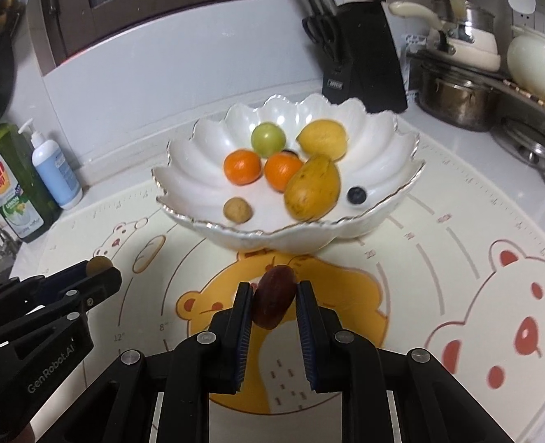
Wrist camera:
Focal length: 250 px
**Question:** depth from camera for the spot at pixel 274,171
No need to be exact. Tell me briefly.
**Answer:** Maybe 265 millimeters.

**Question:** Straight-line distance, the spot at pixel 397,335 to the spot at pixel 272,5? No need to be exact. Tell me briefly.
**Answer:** About 516 millimeters apart.

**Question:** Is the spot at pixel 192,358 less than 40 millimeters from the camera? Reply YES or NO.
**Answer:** NO

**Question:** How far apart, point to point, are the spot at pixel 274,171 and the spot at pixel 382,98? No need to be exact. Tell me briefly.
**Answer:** Straight line: 303 millimeters.

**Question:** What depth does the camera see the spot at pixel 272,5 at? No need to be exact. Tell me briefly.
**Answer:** 335 millimeters.

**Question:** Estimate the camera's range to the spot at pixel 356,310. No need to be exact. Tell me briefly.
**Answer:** Depth: 184 millimeters.

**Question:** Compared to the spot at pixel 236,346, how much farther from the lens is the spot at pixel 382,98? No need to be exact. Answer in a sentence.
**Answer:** It's 329 millimeters deeper.

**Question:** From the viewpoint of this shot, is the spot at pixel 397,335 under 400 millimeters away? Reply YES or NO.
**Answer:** YES

